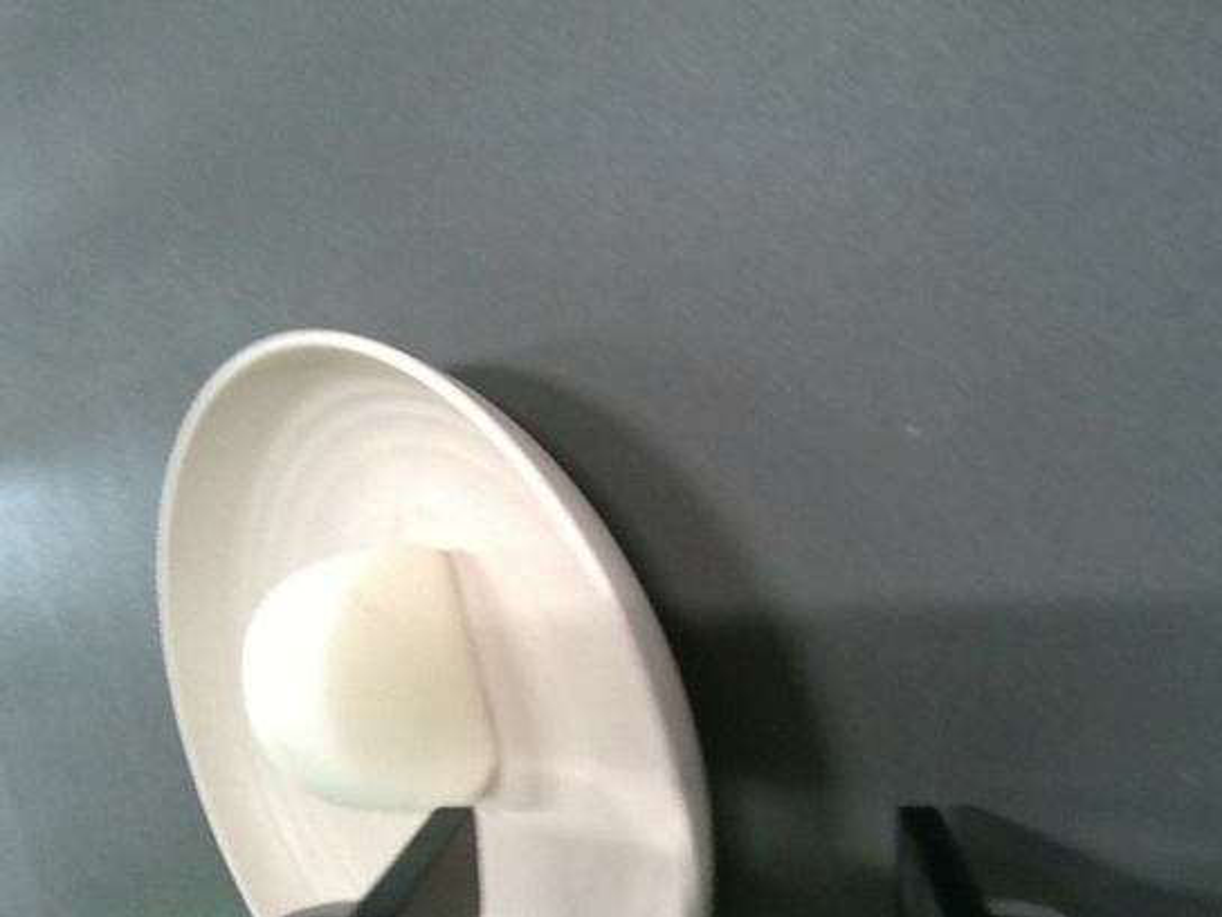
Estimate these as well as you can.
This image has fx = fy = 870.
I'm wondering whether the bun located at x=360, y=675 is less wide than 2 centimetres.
No.
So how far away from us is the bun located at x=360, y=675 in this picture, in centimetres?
18.7 centimetres, roughly.
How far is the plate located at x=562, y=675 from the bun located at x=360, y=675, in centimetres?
It's about 4.3 centimetres.
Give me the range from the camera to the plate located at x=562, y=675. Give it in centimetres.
Approximately 19.3 centimetres.
